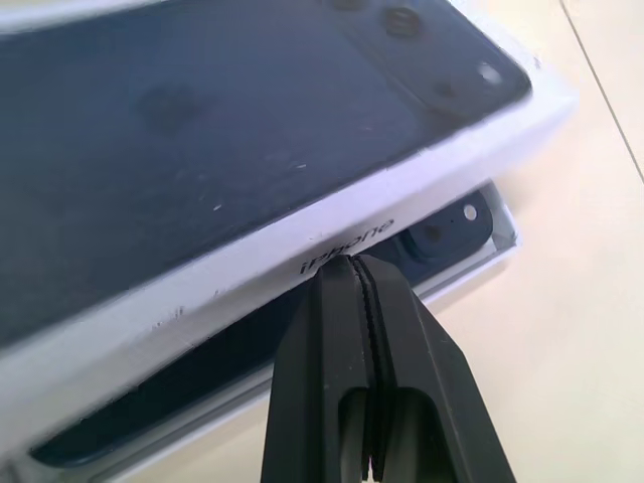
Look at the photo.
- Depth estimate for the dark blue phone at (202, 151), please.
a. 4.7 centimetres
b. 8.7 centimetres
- b
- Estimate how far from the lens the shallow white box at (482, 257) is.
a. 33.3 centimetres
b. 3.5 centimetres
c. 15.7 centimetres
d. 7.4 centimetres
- c
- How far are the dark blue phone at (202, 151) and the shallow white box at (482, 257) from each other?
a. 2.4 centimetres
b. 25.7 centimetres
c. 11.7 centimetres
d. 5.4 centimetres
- c
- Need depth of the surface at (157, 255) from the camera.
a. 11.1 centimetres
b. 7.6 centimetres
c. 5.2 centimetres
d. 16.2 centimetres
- b
